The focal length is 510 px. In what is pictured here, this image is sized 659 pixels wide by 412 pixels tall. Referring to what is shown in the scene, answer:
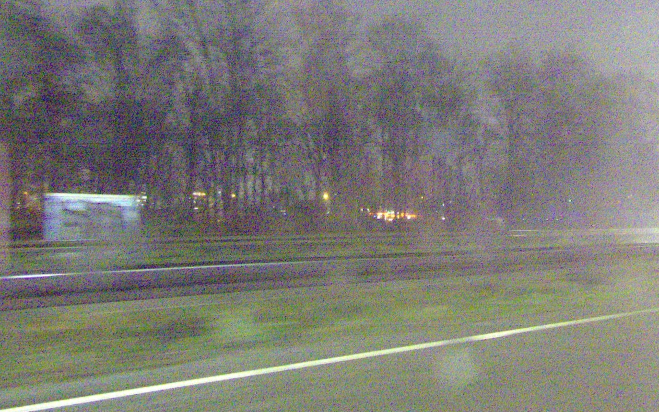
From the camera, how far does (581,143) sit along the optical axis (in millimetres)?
29763

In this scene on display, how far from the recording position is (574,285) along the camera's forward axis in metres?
8.18

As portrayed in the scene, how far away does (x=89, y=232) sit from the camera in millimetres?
15622

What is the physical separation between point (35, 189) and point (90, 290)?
15.3 metres

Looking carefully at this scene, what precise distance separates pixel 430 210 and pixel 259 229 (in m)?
8.31

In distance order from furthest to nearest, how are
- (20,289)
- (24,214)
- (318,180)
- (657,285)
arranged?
(318,180) > (24,214) > (657,285) > (20,289)

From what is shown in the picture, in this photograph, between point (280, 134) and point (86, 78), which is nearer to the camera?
point (280, 134)

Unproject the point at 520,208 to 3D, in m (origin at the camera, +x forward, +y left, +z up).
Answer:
(29.38, -11.25, -0.13)

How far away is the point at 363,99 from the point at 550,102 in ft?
39.1

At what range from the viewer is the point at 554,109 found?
3064 centimetres

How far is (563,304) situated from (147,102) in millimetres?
28306

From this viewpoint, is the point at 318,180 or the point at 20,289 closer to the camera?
the point at 20,289

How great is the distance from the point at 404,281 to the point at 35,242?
11.2m

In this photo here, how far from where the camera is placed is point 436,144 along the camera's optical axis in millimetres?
54734

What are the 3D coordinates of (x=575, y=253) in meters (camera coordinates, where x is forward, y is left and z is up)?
(8.52, -4.25, -0.80)

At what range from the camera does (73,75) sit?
2928 cm

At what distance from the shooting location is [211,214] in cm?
1993

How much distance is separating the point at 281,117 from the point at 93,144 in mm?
11234

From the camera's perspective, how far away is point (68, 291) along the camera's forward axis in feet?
17.4

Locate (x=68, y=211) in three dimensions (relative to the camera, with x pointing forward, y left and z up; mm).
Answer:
(15416, 7346, -149)

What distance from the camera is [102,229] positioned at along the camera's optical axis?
1574 cm

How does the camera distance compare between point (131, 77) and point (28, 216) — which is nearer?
point (28, 216)

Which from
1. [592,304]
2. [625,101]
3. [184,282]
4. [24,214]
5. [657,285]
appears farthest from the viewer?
[625,101]
